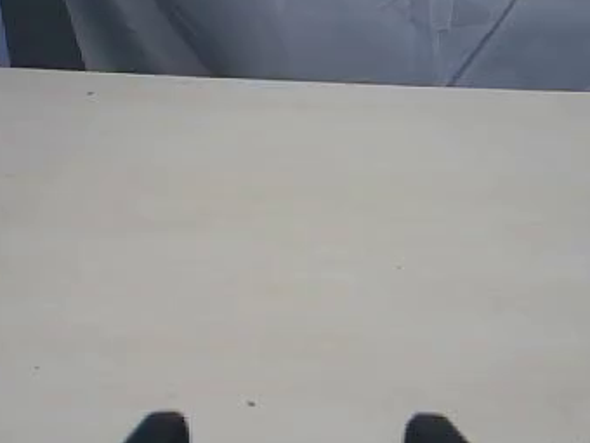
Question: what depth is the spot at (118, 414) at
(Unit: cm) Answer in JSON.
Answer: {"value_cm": 37.0}

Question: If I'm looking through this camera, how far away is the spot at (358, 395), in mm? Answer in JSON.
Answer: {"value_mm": 384}

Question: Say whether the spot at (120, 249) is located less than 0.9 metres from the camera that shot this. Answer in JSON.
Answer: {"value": true}

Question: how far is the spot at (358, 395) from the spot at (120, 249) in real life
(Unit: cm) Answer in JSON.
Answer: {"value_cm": 17.2}

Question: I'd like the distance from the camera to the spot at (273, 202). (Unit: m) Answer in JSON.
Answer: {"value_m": 0.531}

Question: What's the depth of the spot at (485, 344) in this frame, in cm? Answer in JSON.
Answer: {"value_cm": 41.7}

